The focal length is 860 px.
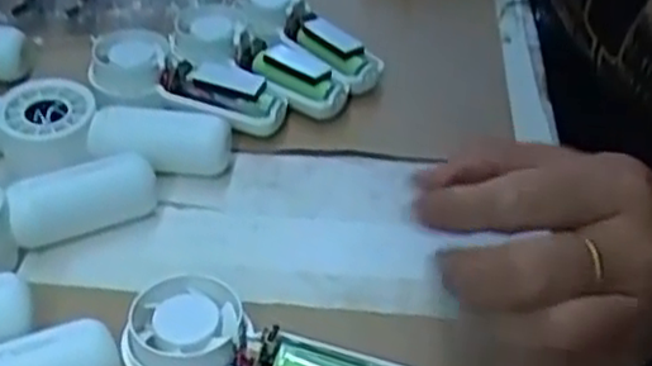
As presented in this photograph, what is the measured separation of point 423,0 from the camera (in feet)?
1.861

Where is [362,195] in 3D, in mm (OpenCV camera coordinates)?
(18, 6, 415)

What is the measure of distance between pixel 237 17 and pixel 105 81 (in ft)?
0.285

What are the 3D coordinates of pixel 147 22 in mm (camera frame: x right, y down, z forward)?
(-108, -98, 523)

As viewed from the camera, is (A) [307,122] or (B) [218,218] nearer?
(B) [218,218]

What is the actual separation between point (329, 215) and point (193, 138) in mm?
80

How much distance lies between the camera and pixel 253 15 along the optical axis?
0.501m

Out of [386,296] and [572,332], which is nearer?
[572,332]

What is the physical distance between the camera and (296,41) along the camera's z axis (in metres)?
0.493

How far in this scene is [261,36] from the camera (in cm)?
49.0

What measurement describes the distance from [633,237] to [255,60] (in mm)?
251

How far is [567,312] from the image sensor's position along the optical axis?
0.264m

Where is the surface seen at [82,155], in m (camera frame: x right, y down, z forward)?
(-0.119, -0.014, 0.421)

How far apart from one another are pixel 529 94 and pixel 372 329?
7.74 inches

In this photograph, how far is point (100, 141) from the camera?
42.0 centimetres

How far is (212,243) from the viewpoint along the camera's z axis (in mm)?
391

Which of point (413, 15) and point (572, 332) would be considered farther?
point (413, 15)

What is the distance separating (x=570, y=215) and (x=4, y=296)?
20.6 centimetres

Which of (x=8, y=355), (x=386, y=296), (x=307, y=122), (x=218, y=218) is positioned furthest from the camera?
(x=307, y=122)

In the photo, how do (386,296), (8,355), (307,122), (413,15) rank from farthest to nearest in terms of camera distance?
(413,15) → (307,122) → (386,296) → (8,355)

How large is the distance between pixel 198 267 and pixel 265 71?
131 millimetres

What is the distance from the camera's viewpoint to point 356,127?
455 mm

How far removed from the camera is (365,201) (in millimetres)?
411
